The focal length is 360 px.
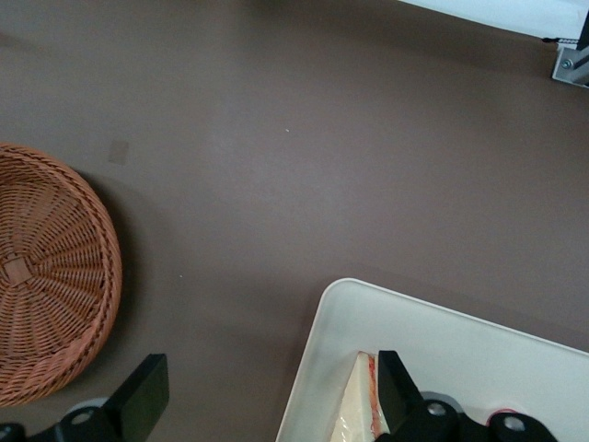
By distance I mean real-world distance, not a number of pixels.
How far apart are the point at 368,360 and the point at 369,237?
0.147 metres

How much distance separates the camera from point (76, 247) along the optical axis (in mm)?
436

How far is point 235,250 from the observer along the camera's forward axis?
0.440 m

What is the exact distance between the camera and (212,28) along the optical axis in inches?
17.70

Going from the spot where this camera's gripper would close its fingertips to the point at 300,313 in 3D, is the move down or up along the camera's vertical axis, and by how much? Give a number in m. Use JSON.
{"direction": "down", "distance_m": 0.054}

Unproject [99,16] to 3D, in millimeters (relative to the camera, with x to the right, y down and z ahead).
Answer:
(-254, -271, 457)

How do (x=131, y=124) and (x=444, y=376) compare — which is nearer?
(x=444, y=376)

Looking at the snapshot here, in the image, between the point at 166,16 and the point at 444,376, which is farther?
the point at 166,16

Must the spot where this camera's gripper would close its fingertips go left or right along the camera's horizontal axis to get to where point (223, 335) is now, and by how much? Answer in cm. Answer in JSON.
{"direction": "left", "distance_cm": 7.9}

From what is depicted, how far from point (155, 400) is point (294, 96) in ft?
1.267

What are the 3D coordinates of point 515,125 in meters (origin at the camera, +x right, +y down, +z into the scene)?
(0.264, -0.122, 0.428)

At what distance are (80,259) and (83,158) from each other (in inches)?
5.03

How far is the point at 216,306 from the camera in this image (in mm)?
440

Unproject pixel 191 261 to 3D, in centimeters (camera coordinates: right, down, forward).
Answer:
(-13.1, 4.4, 44.2)

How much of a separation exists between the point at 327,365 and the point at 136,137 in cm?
36.8

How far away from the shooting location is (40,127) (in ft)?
1.498

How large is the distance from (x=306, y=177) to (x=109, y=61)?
0.295 meters

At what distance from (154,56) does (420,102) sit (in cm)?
33.9

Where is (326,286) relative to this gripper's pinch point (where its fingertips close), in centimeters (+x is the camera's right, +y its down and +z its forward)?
(4.7, 2.1, 27.1)

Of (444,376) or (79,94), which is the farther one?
(79,94)

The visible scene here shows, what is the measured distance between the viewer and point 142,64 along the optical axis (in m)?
0.453

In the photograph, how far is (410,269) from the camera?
0.430 metres

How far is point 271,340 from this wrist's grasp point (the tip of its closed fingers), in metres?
0.286

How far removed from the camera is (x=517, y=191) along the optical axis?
42.6 cm

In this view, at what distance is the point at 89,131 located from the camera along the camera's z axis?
45.3 cm
